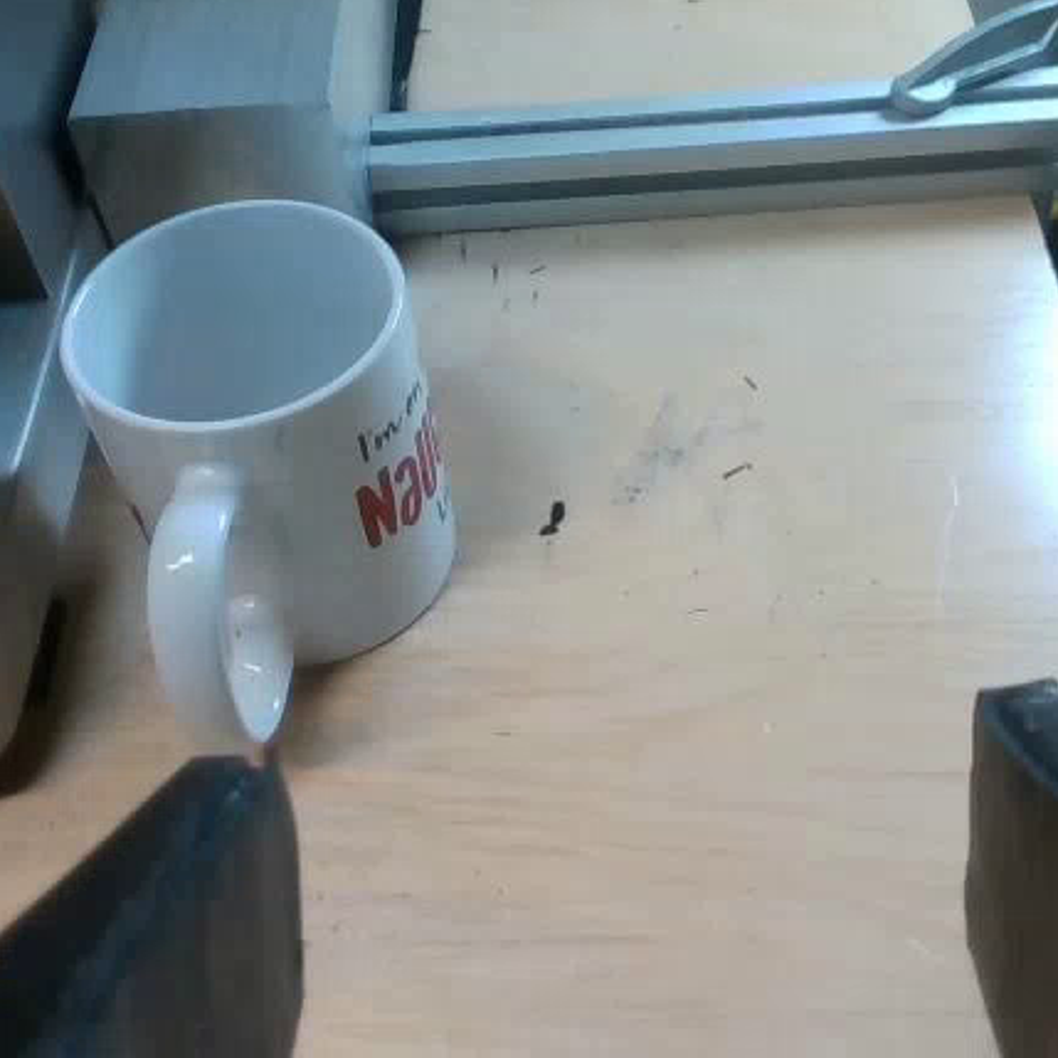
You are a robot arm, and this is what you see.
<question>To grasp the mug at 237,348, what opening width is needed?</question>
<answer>About 74mm.</answer>
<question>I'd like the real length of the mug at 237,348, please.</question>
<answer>It's 122mm long.</answer>
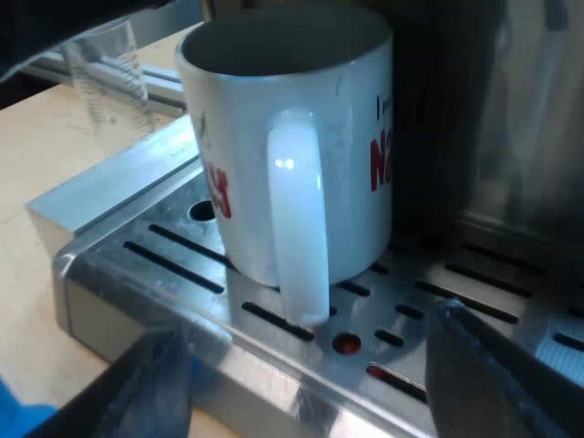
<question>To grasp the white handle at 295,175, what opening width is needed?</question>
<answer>About 16mm.</answer>
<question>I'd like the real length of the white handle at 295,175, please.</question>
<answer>It's 71mm long.</answer>
